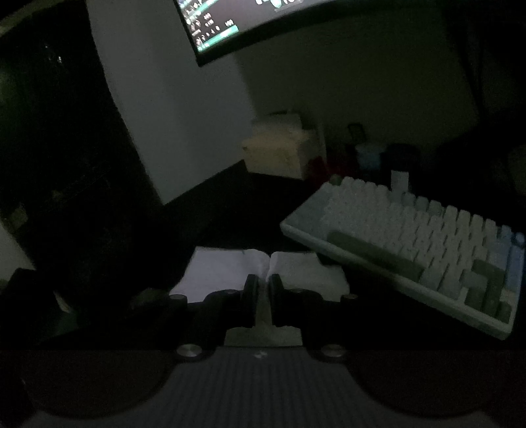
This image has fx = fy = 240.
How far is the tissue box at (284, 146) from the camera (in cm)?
46.9
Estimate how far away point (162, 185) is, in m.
1.19
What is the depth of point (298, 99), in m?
0.52
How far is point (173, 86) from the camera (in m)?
0.84
